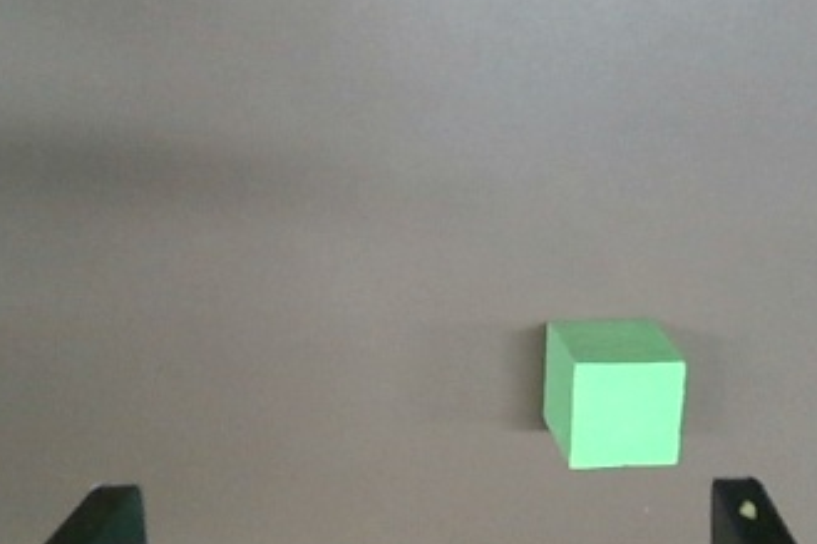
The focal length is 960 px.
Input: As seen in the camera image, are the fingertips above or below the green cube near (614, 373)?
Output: below
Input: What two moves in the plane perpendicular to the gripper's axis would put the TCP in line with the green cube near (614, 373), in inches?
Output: right by 3.0 in, then down by 3.8 in
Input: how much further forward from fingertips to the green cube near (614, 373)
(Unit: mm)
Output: 319 mm
